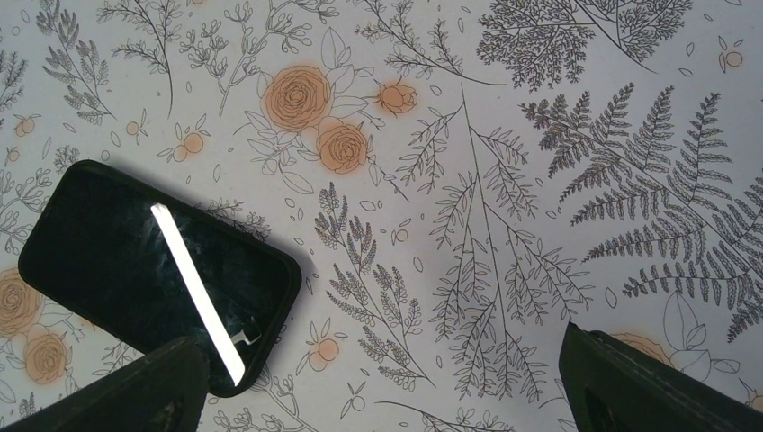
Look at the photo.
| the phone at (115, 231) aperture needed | 7.6cm. |
